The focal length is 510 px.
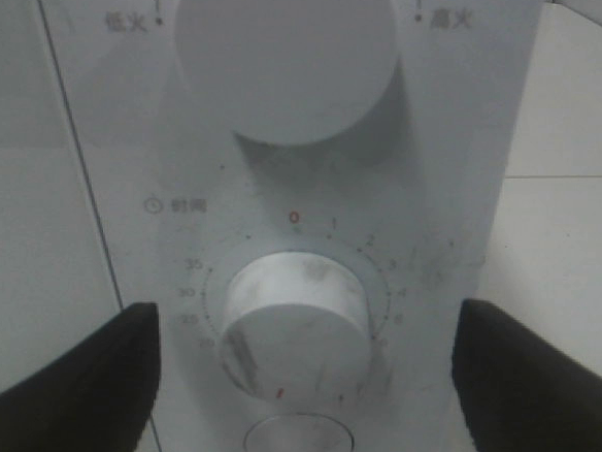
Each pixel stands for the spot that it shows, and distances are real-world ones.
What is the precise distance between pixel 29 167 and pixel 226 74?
0.188 ft

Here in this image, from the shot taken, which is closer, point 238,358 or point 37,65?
point 37,65

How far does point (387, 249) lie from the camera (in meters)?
0.125

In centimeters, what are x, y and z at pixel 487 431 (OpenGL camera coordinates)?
(3.7, -4.1, -10.6)

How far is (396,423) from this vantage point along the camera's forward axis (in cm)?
16.5

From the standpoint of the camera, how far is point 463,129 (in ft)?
0.351

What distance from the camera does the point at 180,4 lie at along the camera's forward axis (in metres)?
0.078

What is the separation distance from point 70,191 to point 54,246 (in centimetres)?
1.7

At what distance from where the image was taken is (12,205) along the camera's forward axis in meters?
0.120

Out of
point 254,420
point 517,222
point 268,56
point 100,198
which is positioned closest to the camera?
point 268,56

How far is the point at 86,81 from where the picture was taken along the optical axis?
0.103m

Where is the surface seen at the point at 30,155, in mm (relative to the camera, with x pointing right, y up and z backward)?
(-59, 15, -113)

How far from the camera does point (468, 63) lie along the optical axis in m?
0.099

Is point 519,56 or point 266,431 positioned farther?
point 266,431

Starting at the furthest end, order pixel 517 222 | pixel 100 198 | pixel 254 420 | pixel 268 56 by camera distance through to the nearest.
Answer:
pixel 517 222 > pixel 254 420 > pixel 100 198 > pixel 268 56

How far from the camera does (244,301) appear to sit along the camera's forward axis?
0.119 metres

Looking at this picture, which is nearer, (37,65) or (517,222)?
(37,65)

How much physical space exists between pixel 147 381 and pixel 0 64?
0.071 metres

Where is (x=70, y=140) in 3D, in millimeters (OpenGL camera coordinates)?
(-49, 18, -110)

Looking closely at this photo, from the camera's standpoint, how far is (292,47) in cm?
8.1

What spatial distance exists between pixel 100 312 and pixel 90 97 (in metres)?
0.061

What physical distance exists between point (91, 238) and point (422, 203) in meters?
0.079

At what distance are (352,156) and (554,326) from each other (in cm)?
21.9
